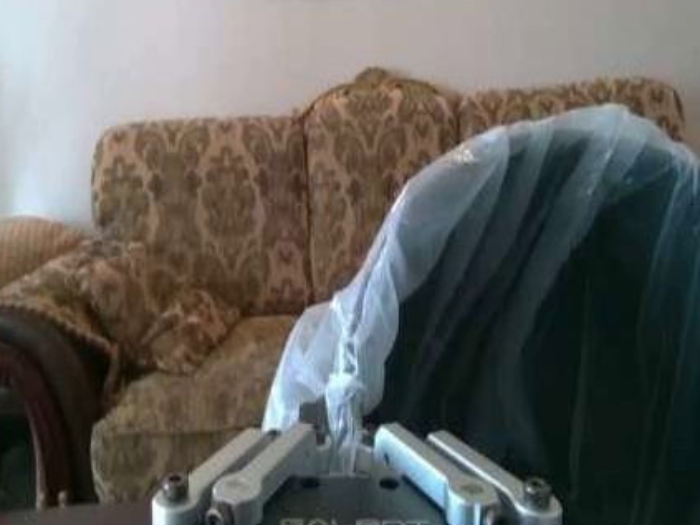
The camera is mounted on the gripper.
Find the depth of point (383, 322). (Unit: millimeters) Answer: 225 mm
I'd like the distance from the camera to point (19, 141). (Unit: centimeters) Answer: 202.8 cm
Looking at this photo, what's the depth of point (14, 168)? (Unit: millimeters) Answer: 2041 mm
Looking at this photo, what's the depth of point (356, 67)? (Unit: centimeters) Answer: 208.0 cm
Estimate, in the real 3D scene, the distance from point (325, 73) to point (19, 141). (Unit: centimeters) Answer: 123.5 cm
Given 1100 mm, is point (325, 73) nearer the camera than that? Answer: no
